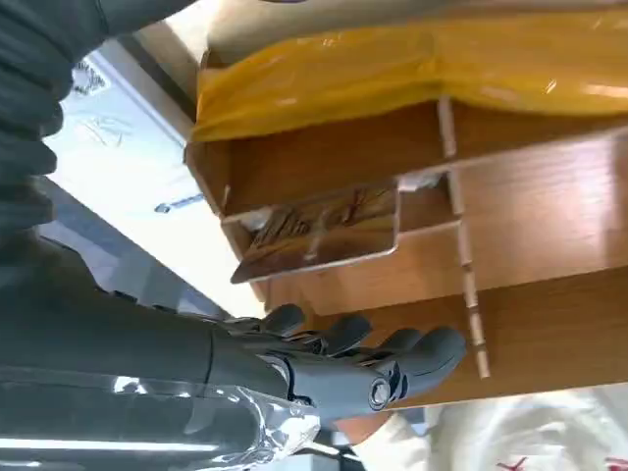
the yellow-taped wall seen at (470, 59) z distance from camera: 15.1 cm
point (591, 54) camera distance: 14.5 cm
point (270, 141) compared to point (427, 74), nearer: Point (427, 74)
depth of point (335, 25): 18.0 cm
